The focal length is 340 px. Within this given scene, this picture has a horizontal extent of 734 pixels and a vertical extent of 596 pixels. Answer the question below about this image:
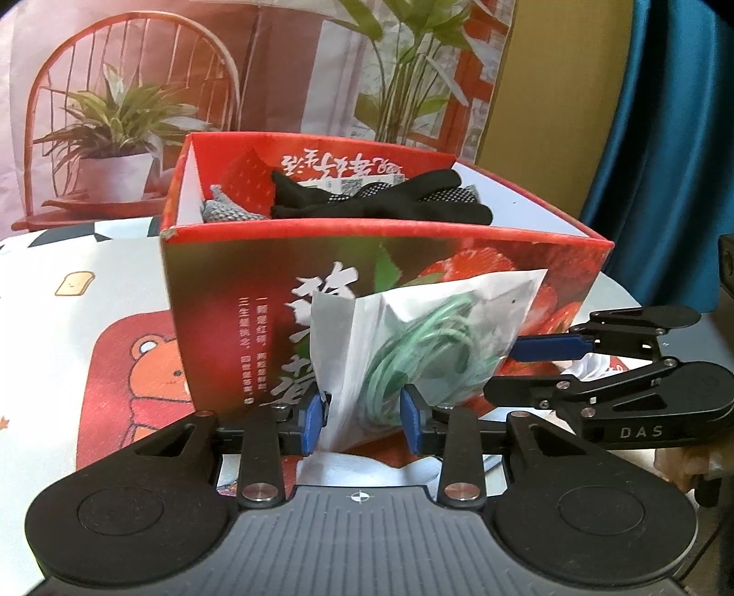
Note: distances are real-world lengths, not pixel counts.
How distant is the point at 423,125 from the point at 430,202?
1.367 feet

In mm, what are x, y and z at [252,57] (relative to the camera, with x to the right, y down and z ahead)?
(-173, -399, 418)

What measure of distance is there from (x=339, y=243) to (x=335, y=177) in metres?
0.24

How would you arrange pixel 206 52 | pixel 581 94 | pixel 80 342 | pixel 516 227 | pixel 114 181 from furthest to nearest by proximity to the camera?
pixel 581 94 → pixel 114 181 → pixel 206 52 → pixel 516 227 → pixel 80 342

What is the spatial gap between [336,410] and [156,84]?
1.822 ft

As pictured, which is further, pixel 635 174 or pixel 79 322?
pixel 635 174

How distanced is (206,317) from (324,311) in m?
0.04

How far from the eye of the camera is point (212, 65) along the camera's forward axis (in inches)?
15.74

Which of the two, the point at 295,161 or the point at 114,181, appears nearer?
the point at 295,161

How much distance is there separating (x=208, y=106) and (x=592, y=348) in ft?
1.93

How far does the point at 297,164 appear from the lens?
0.31 m

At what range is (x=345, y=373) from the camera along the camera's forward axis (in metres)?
0.13

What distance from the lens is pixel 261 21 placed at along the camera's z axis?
0.38 metres

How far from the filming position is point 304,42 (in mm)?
430

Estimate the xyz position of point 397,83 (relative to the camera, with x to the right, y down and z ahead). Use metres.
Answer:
(0.066, -0.412, 0.527)

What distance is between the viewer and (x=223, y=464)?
157 mm

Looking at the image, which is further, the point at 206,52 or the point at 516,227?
the point at 206,52

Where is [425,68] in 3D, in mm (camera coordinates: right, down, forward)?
(121, -449, 519)

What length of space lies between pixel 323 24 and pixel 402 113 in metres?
0.23

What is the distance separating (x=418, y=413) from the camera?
4.31 inches

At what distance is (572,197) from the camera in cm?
66.5

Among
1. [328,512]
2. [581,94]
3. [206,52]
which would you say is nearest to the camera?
[328,512]

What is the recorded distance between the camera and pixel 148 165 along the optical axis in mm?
456
